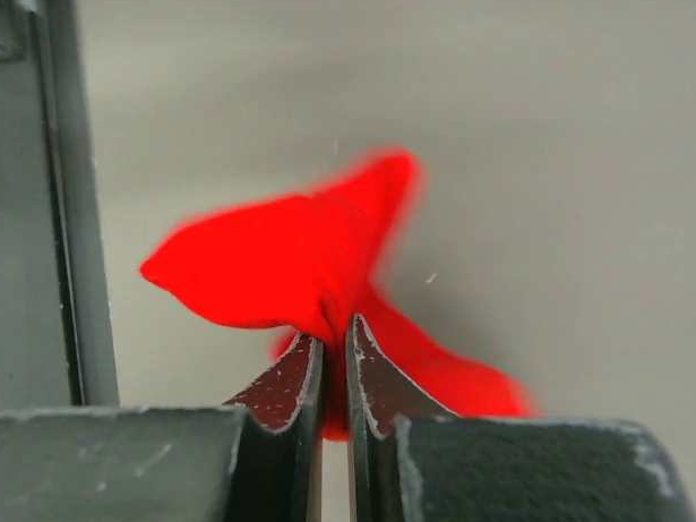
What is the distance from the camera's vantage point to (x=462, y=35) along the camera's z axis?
1.434ft

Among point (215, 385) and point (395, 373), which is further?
point (215, 385)

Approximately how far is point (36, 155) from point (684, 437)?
67.7cm

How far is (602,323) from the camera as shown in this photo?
43.3 centimetres

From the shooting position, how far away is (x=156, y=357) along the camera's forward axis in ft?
1.318

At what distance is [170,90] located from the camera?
414 mm

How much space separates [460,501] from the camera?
3.0 cm

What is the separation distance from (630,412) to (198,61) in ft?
1.770

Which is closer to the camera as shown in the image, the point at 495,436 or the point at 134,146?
the point at 495,436

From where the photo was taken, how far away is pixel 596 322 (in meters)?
0.433

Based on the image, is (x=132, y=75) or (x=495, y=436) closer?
(x=495, y=436)

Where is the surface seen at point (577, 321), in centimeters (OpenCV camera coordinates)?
(22.6, 5.9, 43.2)

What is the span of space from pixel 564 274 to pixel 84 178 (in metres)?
0.464

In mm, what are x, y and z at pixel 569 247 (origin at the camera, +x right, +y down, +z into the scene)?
(219, -13, 434)

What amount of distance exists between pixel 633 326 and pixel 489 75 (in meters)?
0.287

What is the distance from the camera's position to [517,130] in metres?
0.436

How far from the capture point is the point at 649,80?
44.9cm
